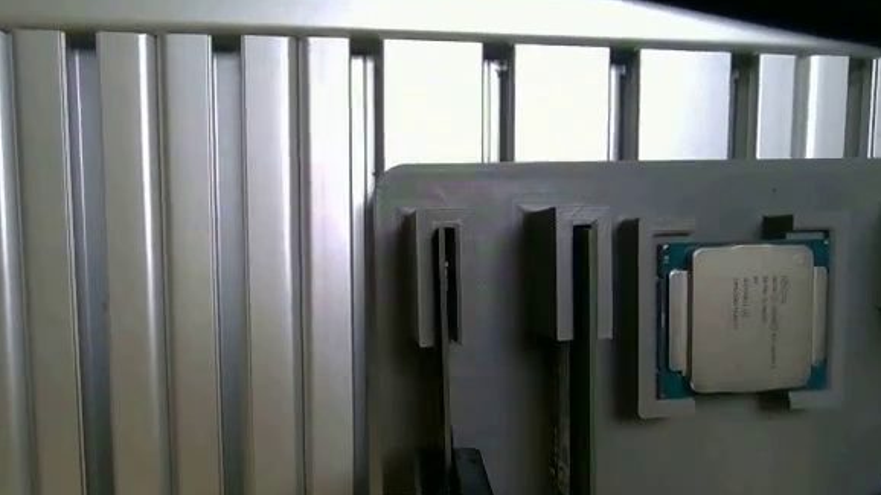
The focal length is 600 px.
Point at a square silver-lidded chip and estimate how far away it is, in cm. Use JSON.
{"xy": [749, 288], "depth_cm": 16.8}
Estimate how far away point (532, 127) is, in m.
0.180
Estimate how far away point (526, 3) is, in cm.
17.8
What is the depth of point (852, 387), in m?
0.190
